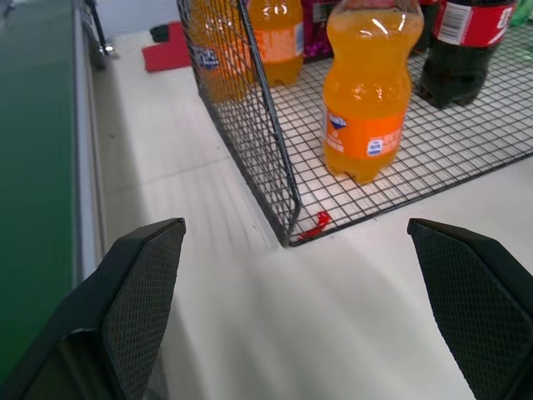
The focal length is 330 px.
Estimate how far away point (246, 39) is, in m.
0.170
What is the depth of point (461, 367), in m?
0.076
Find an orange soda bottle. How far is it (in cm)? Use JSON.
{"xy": [372, 33], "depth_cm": 19.8}
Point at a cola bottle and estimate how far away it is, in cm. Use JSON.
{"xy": [470, 27], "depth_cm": 28.1}
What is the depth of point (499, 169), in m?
0.277
